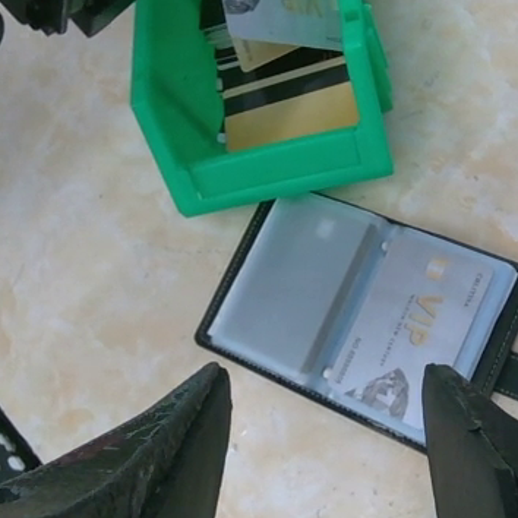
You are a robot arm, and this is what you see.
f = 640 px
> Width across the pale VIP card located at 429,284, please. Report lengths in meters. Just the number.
0.052
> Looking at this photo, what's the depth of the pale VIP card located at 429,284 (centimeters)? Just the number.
31.5
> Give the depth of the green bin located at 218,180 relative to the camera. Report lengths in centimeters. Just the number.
33.4
